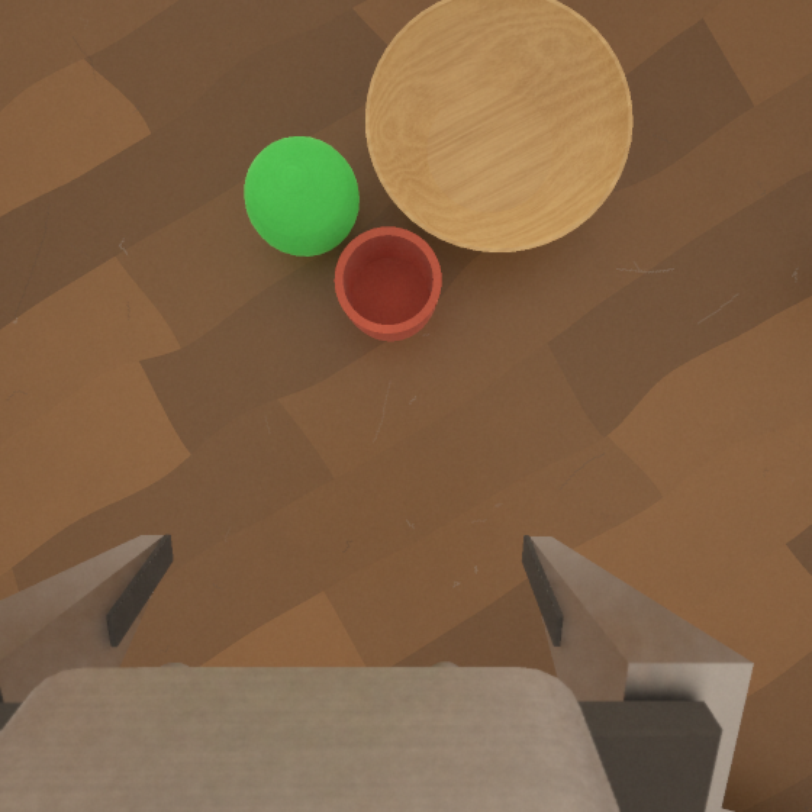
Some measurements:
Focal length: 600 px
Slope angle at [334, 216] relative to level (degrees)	57
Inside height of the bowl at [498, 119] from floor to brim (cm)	2
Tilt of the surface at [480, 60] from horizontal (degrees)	42
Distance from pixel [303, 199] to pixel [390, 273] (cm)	5
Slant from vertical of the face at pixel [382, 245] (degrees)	1
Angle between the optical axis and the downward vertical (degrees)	1
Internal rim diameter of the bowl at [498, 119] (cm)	9
